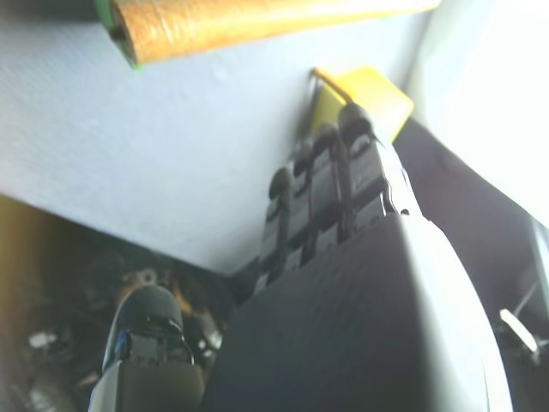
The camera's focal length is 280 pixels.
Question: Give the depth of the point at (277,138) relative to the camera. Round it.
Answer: 17 in.

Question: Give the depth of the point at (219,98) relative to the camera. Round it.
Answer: 12 in.

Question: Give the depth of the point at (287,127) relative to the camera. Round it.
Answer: 17 in.

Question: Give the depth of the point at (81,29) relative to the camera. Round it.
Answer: 8 in.

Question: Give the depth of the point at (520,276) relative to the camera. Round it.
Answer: 25 in.

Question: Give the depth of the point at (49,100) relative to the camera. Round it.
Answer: 8 in.

